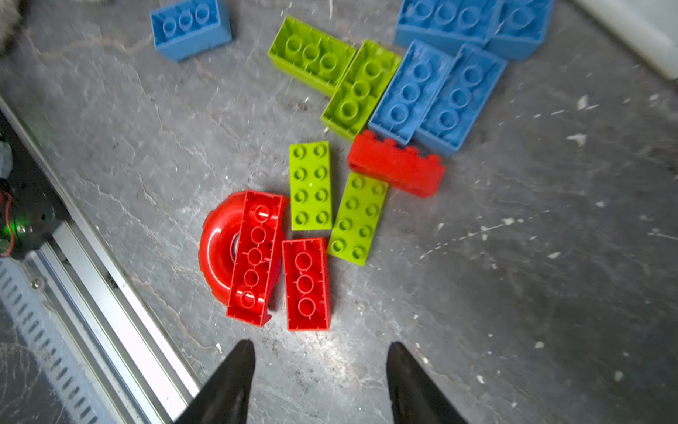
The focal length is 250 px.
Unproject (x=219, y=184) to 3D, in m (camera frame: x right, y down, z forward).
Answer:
(-0.109, -0.023, 0.218)

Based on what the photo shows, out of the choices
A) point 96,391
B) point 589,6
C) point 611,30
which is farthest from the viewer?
point 96,391

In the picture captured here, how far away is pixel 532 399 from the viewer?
19.1 centimetres

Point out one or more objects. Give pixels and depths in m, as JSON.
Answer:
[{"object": "upturned red brick", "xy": [307, 284], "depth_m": 0.190}]

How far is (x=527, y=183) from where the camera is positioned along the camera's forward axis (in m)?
0.195

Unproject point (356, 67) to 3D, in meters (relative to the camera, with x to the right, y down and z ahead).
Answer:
(0.012, -0.102, 0.189)

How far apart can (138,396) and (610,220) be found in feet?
1.350

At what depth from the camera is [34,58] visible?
0.795 feet

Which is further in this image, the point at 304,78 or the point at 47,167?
the point at 47,167

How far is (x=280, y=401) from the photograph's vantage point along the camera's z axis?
20.8 cm

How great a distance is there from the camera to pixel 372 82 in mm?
188

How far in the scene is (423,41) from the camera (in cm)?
18.9

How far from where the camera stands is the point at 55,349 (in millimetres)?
229

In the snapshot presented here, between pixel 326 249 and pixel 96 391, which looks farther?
pixel 96 391

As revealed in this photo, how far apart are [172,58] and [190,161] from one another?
8.9 cm

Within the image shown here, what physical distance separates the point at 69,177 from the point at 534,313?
43.4 centimetres

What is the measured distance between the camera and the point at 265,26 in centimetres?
21.8

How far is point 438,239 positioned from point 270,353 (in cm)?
16.5
